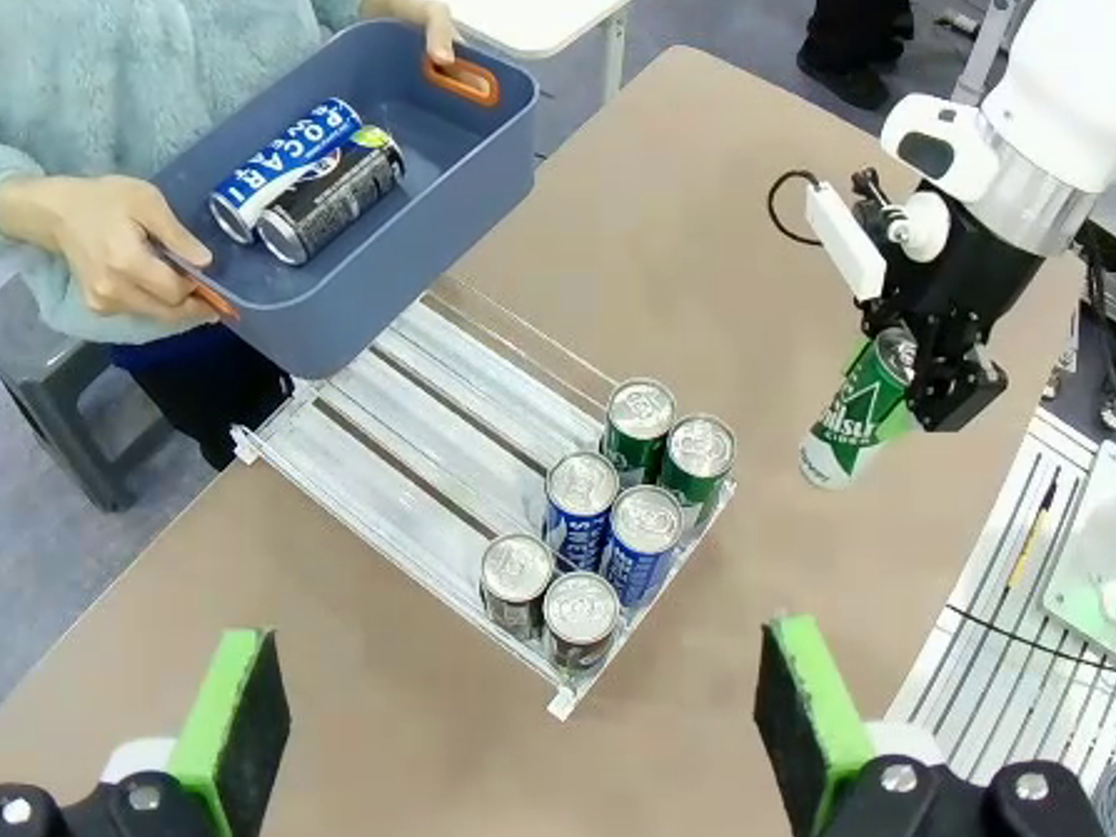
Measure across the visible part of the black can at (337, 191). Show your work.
Physical size ~ 12.2 cm
Endpoints: (271, 248), (395, 144)
Size in pixels = sqrt((395 - 271)**2 + (248 - 144)**2) = 162 px
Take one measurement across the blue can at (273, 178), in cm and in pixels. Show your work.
Physical size ~ 13.8 cm
Endpoints: (220, 227), (351, 108)
Size in pixels = sqrt((351 - 220)**2 + (227 - 108)**2) = 177 px
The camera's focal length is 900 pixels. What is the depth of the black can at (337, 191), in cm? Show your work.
Distance = focal length * physical size / size in pixels = 900 * 12.2 / 162 = 67.8 cm
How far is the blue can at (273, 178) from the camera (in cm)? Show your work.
Distance = focal length * physical size / size in pixels = 900 * 13.8 / 177 = 70.2 cm
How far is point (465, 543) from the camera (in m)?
0.754
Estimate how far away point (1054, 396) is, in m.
1.850
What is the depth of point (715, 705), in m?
0.682
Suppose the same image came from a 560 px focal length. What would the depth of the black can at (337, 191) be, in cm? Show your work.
Distance = focal length * physical size / size in pixels = 560 * 12.2 / 162 = 42.2 cm
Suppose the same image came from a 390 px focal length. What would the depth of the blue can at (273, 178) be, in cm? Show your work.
Distance = focal length * physical size / size in pixels = 390 * 13.8 / 177 = 30.4 cm
